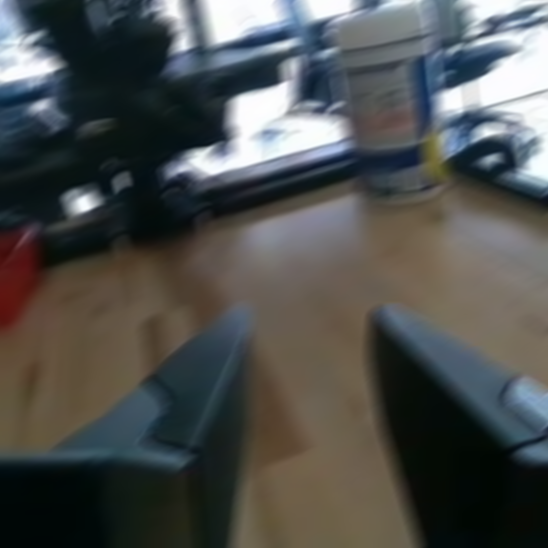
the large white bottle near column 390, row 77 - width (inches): 4
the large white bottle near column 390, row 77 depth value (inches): 24
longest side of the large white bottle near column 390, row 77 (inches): 8
